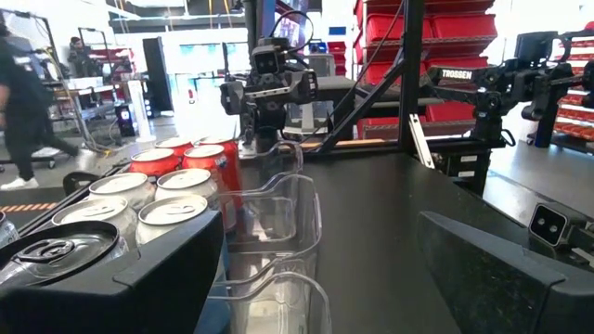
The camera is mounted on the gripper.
Compute the displacement from the fingertips to the dark can located at [62, 250] in the end-effector frame. (in centimeters) Answer: 12.4 centimeters to the left; 3.0 centimeters down; 2.4 centimeters forward
Relative to the gripper, is the red can located at [205, 157] on the left? Answer: yes
What is the forward (approach-axis) distance from the jaw tips to the red can located at [205, 157]? (in centimeters) Answer: approximately 28.2 centimeters
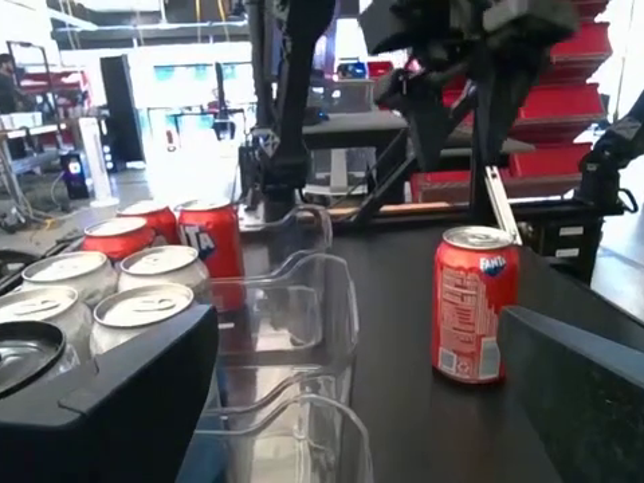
Relative to the gripper, is the red soda can located at [209, 232] on the left? Answer: yes
What is the forward (approach-axis) distance from the jaw tips to the grey can located at [48, 303]? (in centimeters) Answer: approximately 13.5 centimeters
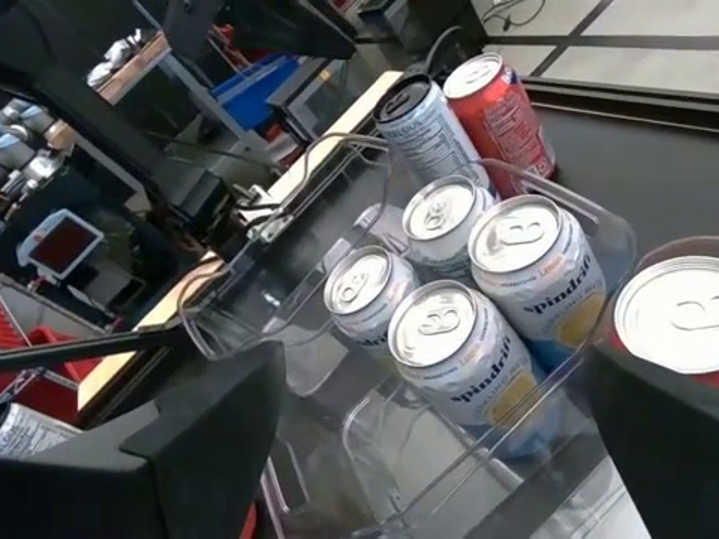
Relative to the gripper, is the can located at [703, 321] on the left? Answer: no
What is the forward (approach-axis) distance from the jaw tips to the can located at [703, 321]? (in centimeters) Answer: approximately 7.2 centimeters
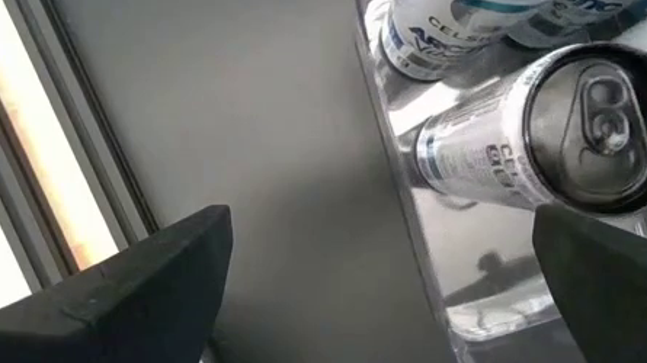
Relative to the gripper, is the can located at [567, 135] on the left? Answer: no
What is the forward (approach-axis) distance from the jaw tips to the can located at [567, 135]? (in centimeters) Answer: approximately 4.2 centimeters
